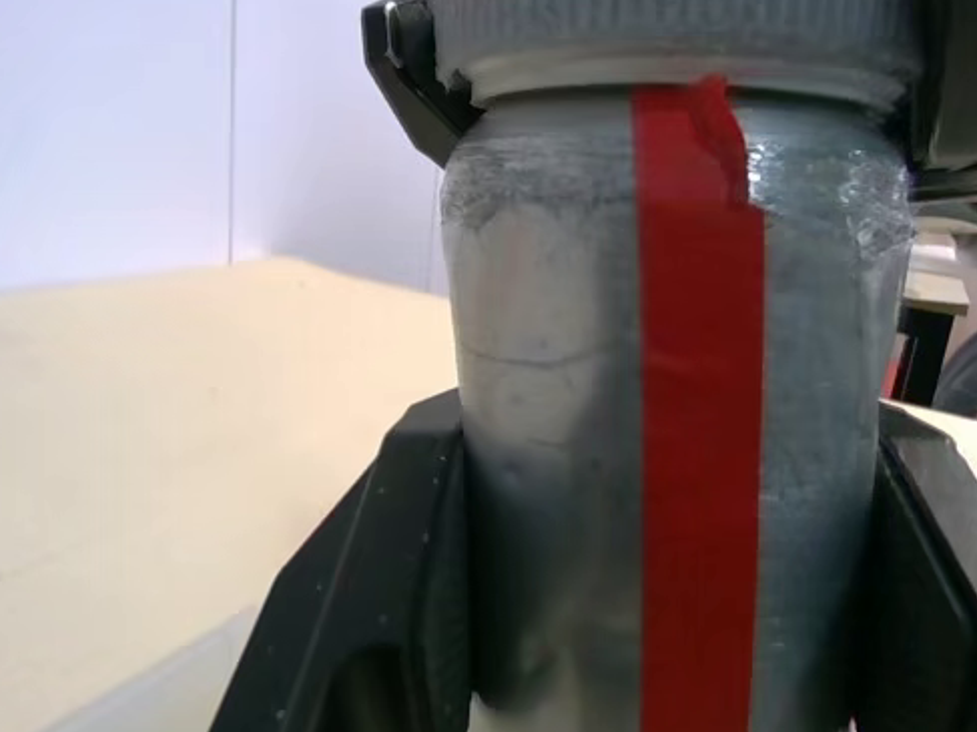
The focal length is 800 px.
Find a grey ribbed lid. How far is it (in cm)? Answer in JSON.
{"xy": [767, 5], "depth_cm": 6.0}
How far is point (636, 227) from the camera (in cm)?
6.1
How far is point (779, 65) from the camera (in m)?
0.062
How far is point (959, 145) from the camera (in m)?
0.073
